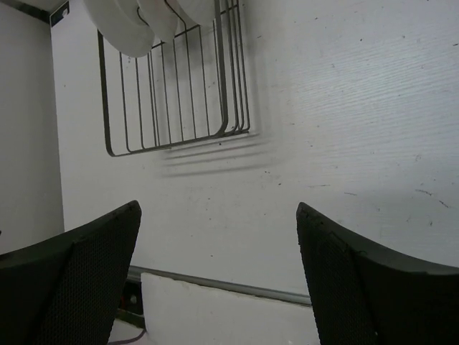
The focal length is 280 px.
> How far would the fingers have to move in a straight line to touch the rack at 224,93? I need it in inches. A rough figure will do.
11
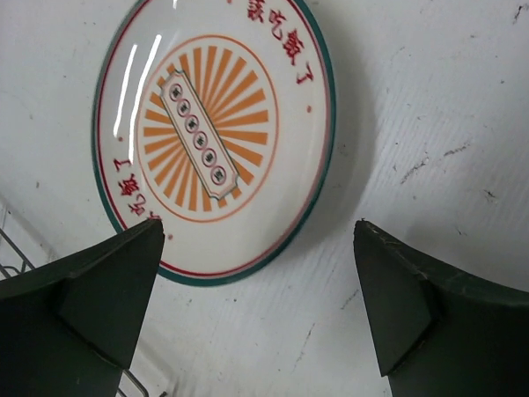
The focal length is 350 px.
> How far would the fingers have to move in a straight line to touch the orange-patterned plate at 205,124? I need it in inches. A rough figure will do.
5
